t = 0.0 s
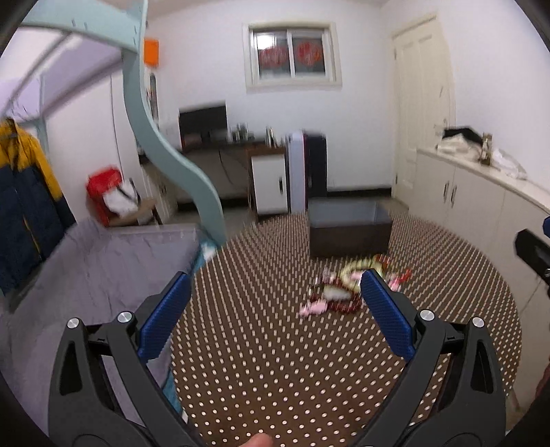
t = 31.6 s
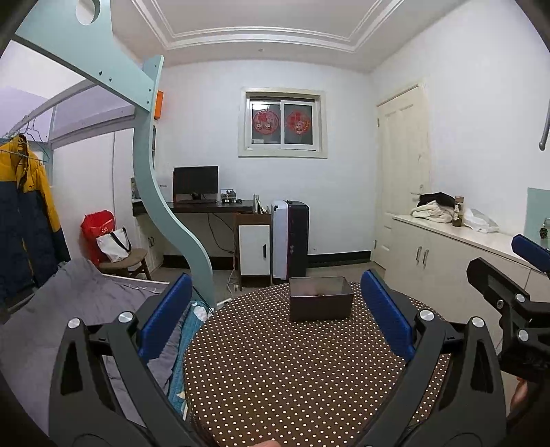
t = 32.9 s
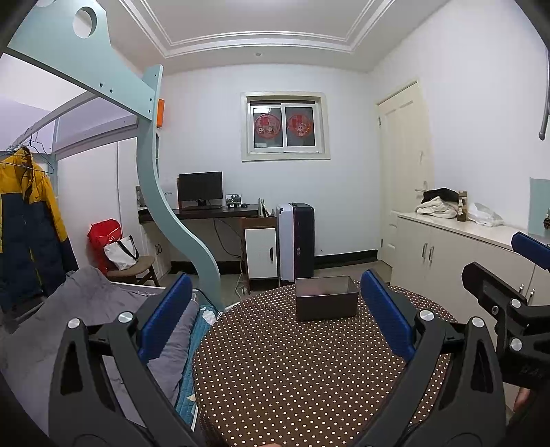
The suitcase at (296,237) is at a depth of 1897 mm.
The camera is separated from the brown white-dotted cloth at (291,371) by 280 mm.
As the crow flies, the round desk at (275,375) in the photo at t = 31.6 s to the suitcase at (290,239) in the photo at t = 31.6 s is 1638 mm.
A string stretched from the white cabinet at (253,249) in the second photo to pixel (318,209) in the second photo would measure 1005 mm.
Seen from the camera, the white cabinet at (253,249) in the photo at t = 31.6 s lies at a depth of 1798 mm.
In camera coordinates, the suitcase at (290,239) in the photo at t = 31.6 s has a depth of 1902 mm.
